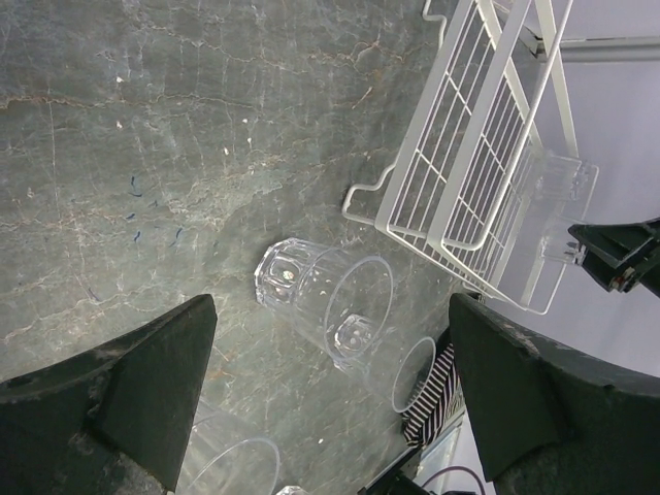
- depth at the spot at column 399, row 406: 0.412 metres
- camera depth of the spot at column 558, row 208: 0.615 metres
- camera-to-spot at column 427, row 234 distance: 0.332 metres
